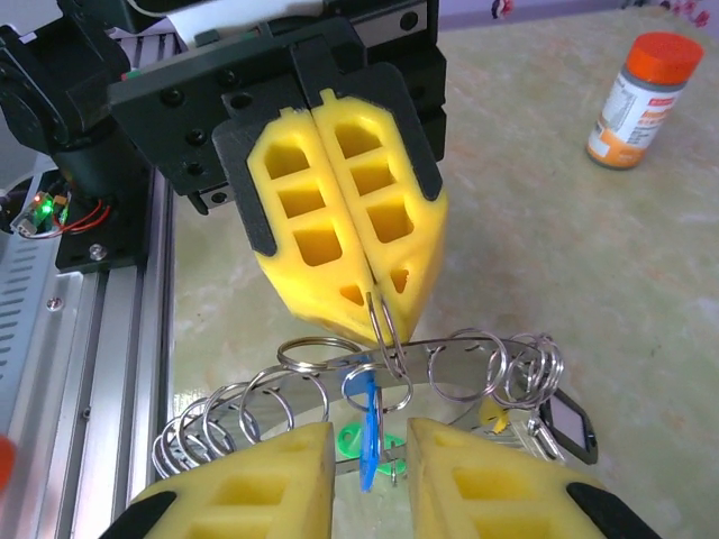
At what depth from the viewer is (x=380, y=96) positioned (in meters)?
0.115

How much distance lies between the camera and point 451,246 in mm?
367

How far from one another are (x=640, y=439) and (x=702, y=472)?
3.5 cm

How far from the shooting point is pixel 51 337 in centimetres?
31.9

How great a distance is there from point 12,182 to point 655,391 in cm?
57.8

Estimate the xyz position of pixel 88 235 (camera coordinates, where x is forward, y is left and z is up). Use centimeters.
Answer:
(36.6, 23.2, 3.0)

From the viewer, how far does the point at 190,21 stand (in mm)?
127

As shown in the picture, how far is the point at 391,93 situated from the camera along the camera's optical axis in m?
0.115

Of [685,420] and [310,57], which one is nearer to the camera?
[310,57]

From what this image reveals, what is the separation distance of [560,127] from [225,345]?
0.403 meters

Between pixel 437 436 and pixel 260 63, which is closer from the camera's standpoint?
pixel 437 436

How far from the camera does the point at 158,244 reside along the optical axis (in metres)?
0.372

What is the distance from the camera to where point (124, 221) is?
0.375m

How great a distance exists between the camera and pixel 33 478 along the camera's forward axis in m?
0.262

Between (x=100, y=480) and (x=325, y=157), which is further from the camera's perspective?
(x=100, y=480)

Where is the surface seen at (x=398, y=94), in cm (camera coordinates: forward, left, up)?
(11.5, -0.9, 4.6)

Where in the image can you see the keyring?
[303,365]

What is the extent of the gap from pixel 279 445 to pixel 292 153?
72mm
